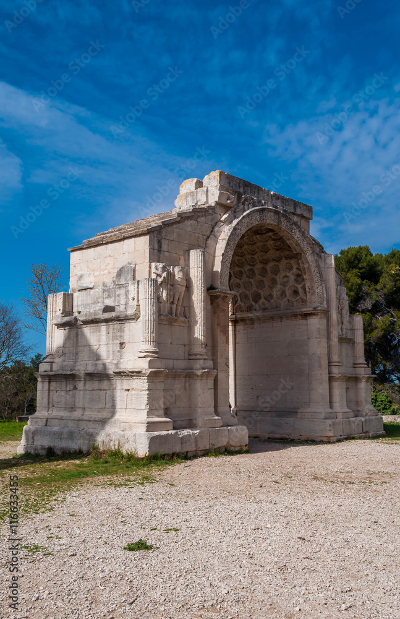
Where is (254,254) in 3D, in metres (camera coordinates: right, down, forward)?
(1.54, -1.55, 15.64)

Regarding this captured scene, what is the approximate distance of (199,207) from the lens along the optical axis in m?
11.9

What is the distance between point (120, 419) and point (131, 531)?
15.2ft

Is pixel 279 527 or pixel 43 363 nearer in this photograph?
pixel 279 527

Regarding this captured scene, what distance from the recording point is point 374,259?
2978 cm

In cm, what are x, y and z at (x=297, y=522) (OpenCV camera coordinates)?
(106, 233, 604)

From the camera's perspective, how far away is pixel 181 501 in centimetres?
698

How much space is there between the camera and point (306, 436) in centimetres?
1435

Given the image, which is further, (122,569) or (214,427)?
(214,427)

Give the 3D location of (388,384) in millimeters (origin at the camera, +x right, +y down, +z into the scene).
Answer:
(9968, 3938, 29219)

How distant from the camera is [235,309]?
54.6 feet

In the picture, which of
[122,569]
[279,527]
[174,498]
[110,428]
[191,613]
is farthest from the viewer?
[110,428]

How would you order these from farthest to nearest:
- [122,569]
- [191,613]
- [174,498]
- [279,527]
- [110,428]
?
[110,428]
[174,498]
[279,527]
[122,569]
[191,613]

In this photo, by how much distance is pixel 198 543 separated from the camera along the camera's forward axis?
206 inches

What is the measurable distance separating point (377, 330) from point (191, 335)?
1900 cm

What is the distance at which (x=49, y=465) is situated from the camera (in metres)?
9.81

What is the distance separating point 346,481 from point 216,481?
81.8 inches

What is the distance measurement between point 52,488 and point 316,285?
948 centimetres

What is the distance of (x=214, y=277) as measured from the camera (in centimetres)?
1189

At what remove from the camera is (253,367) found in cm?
1614

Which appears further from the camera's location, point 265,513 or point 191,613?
point 265,513

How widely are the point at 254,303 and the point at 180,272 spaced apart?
5.71m

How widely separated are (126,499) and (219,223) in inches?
271
